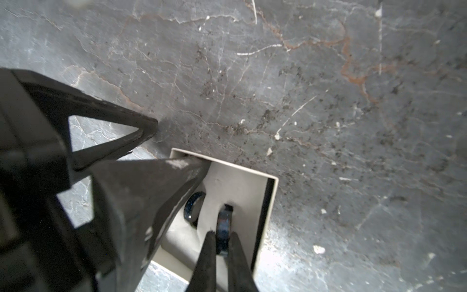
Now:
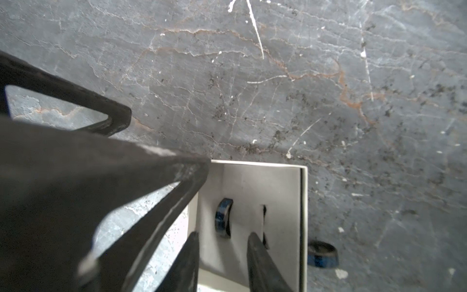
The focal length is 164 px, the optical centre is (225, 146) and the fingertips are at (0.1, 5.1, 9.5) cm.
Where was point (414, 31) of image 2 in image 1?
out of view
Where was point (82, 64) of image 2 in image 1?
[69, 37]
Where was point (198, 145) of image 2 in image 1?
[187, 125]
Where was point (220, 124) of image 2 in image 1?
[208, 102]
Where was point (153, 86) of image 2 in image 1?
[140, 60]
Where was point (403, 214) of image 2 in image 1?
[391, 199]
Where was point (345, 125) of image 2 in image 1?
[343, 104]
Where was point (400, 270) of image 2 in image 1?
[378, 251]
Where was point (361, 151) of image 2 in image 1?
[357, 133]
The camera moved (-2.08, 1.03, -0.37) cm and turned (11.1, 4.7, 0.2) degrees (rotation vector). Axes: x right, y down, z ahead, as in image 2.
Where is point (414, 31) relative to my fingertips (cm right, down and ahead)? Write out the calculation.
Same point in image 1: out of view, so can't triangulate
Estimated depth ≈ 12.3 cm
Right of the camera ≈ 14.2 cm
Down from the camera ≈ -8.0 cm
From the fingertips = (right, down, depth) − fingertips = (14.2, -8.0, 12.3) − (0.1, 5.1, 9.5) = (14.1, -13.1, 2.8) cm
Would closing now pinch that exact spot? no
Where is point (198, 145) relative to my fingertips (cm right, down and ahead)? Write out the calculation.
Same point in image 1: (187, 125)
Lens distortion: small
Corrected for the turn = (187, 125) rotated by (-11.1, -4.7, -0.2) degrees = (173, 157)
Parallax in x = 173 − 198 = -25 px
Pixels from centre = 173 − 225 = -52 px
Depth = (focal length × move right − pixels from centre × move ahead) ÷ parallax = (164 × (-2.08) − (-52) × (-0.37)) ÷ (-25) = (-341.12 − 19.24) ÷ (-25) = -360.36 ÷ (-25) = 14.4 cm
Right of the camera = (x − centre x) × depth ÷ focal length = (198 − 225) × 14.4 ÷ 164 = -2.4 cm
Down from the camera = (y − centre y) × depth ÷ focal length = (145 − 146) × 14.4 ÷ 164 = -0.1 cm
From the fingertips = (right, down, depth) − fingertips = (-2.4, -0.1, 14.4) − (0.1, 5.1, 9.5) = (-2.5, -5.2, 4.9) cm
Would closing now pinch that exact spot? no
